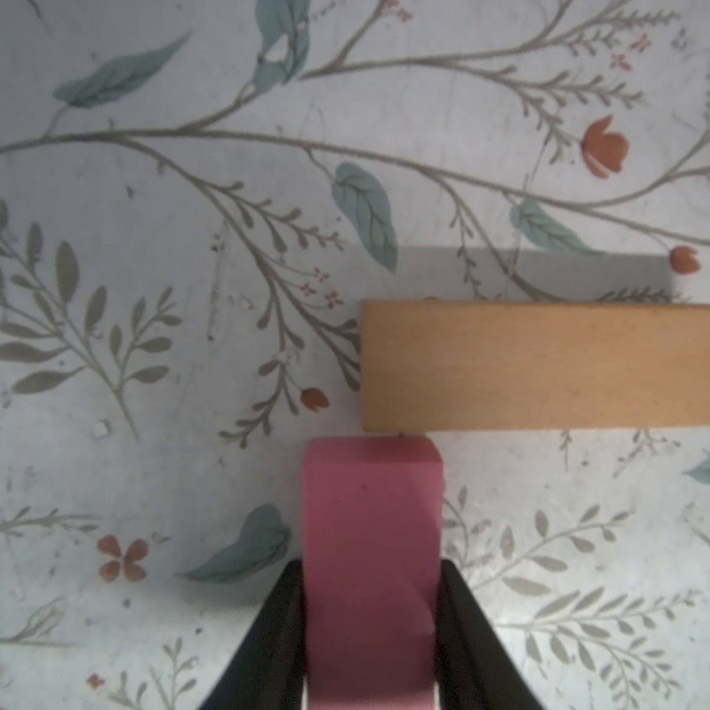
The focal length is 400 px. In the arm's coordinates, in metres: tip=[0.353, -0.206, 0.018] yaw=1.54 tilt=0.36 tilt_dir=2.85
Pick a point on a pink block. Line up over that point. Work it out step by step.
Pink block: pixel (368, 511)
Spot straight below the gripper: (368, 579)
Gap right in the image ~ -0.001 m
Gap up in the image ~ 0.023 m
Image right, in the arm's axes = (cos(yaw), sin(yaw)) = (cos(1.54), sin(1.54)) = (0.031, 1.000)
Image up, in the arm's axes = (-sin(yaw), cos(yaw)) = (-1.000, 0.031)
Move = gap right * image right + gap up * image up = -0.001 * (0.031, 1.000) + 0.023 * (-1.000, 0.031) = (-0.023, 0.000) m
Target = tip + move = (0.353, -0.206) + (-0.023, 0.000) = (0.330, -0.206) m
Distance to move = sqrt((-0.023)**2 + 0.000**2) = 0.023 m
Lined up before moving (within 0.02 m)? 0.023 >= 0.02, so no
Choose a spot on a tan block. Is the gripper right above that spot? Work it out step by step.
Tan block: pixel (541, 365)
Spot straight below the gripper: (368, 579)
Gap right in the image ~ 0.034 m
Gap up in the image ~ 0.049 m
Image right, in the arm's axes = (cos(yaw), sin(yaw)) = (cos(1.54), sin(1.54)) = (0.031, 1.000)
Image up, in the arm's axes = (-sin(yaw), cos(yaw)) = (-1.000, 0.031)
Move = gap right * image right + gap up * image up = 0.034 * (0.031, 1.000) + 0.049 * (-1.000, 0.031) = (-0.048, 0.036) m
Target = tip + move = (0.353, -0.206) + (-0.048, 0.036) = (0.305, -0.170) m
Distance to move = sqrt((-0.048)**2 + 0.036**2) = 0.060 m
Lined up (within 0.02 m)? 0.060 >= 0.02, so no
